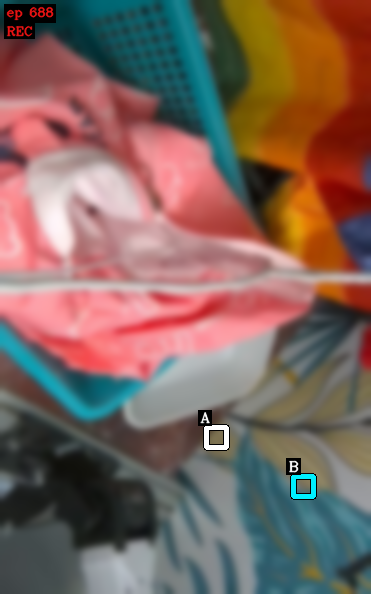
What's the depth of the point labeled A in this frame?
85.2 centimeters
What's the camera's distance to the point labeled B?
73.1 centimeters
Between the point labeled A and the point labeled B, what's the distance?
18.3 centimeters
